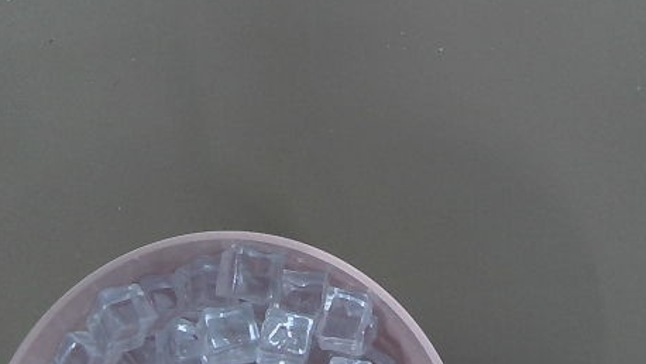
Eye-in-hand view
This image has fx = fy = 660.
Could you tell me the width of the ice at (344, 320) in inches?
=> 0.8
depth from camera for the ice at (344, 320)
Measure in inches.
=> 11.5
